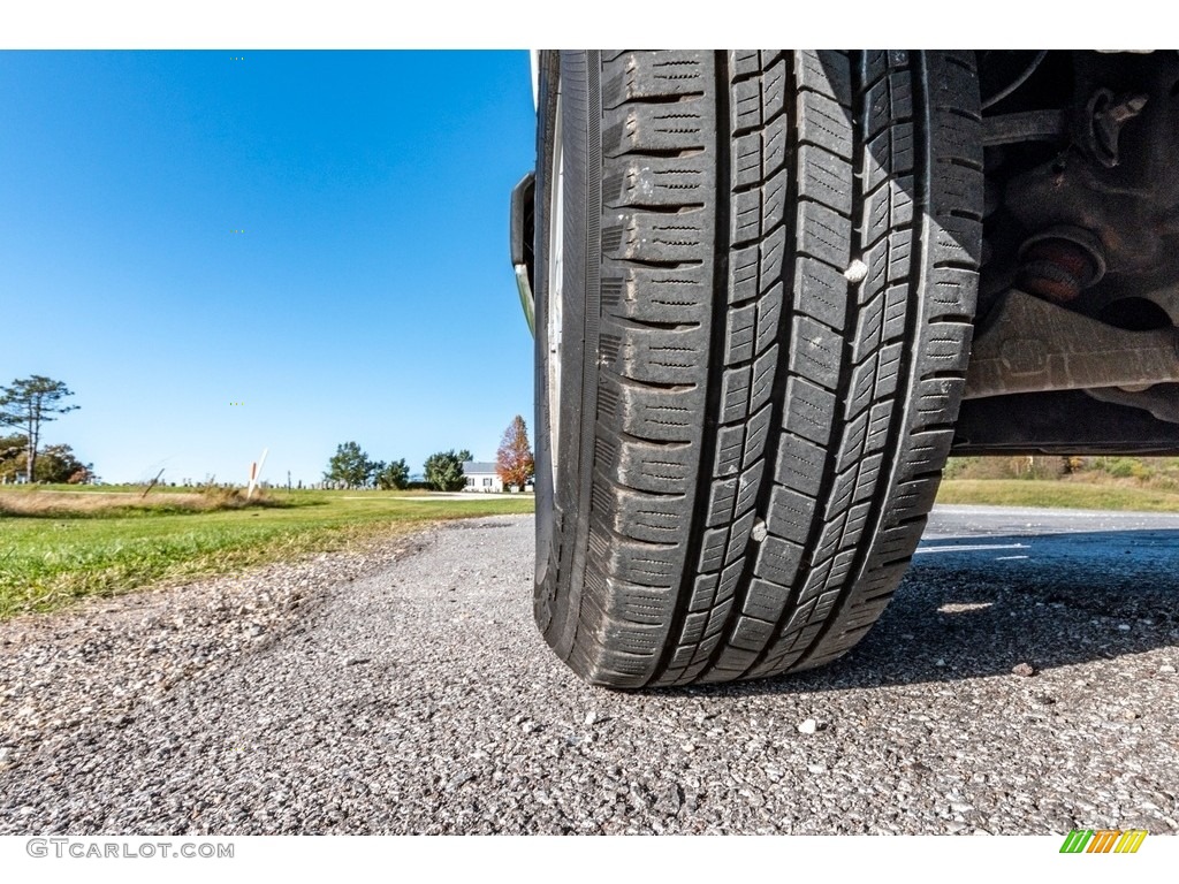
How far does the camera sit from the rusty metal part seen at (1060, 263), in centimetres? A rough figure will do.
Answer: About 55 cm from the camera.
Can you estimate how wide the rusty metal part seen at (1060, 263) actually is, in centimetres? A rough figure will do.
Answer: Somewhere near 7 cm.
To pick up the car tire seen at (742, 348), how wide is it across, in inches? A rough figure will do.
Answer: About 10 in.
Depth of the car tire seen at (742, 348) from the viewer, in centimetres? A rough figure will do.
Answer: I'd say 41 cm.
